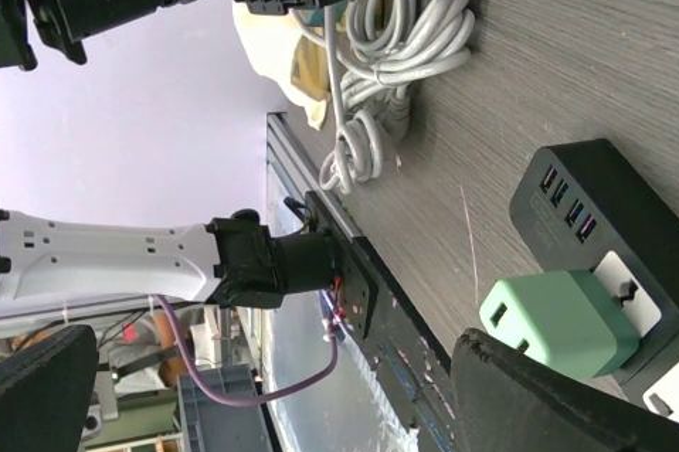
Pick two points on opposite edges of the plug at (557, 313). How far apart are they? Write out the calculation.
Physical size: about 5.6 cm
Edges: (499, 281), (631, 353)
Size in the image = sqrt((631 - 499)^2 + (353 - 281)^2) = 150 px
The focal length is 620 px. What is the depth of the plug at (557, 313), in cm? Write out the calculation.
Distance from the camera = focal length * physical size / size in the image = 620 * 5.6 / 150 = 23.1 cm
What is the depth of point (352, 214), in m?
0.612
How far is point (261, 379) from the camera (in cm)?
130.0
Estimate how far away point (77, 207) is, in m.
0.889
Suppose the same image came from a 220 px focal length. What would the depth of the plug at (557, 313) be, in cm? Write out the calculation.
Distance from the camera = focal length * physical size / size in the image = 220 * 5.6 / 150 = 8.2 cm
